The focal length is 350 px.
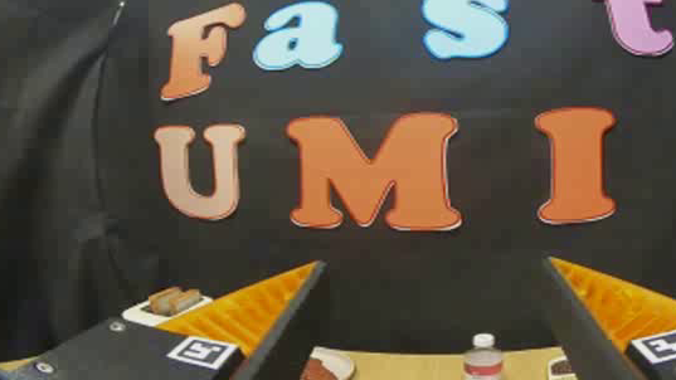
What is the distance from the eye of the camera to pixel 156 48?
938mm

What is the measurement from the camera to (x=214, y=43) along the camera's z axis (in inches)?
34.20

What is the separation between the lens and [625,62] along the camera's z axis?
55.1cm

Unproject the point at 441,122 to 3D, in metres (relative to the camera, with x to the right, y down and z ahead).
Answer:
(0.217, -0.141, 0.696)

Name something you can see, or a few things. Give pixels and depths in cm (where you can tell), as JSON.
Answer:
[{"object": "small dish", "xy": [564, 374]}, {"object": "small bottle", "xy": [484, 365], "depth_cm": 54.6}]

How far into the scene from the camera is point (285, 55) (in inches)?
31.46

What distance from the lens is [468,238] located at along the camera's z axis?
69.8 centimetres

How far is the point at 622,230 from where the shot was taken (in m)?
0.59

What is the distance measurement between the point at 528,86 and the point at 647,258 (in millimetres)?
517

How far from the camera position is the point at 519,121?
0.65m

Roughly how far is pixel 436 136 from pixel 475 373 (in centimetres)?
48.8

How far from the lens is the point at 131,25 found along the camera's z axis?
3.182ft

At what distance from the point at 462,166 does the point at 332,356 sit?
52.7cm

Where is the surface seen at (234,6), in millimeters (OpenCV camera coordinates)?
(-311, -485, 846)

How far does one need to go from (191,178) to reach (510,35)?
880 millimetres

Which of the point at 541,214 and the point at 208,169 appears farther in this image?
the point at 208,169

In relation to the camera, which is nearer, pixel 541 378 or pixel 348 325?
pixel 541 378
